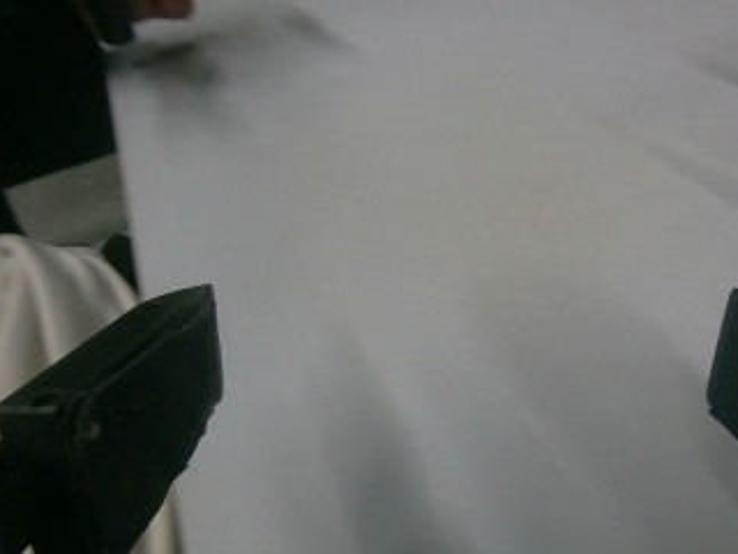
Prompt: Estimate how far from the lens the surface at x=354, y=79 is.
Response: 31.1 cm

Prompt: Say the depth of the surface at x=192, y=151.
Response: 29.2 cm

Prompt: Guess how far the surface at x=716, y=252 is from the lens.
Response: 16.7 cm

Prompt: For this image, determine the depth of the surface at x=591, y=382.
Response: 14.7 cm

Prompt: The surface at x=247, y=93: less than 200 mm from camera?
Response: No

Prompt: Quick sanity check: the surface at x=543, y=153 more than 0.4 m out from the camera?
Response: No

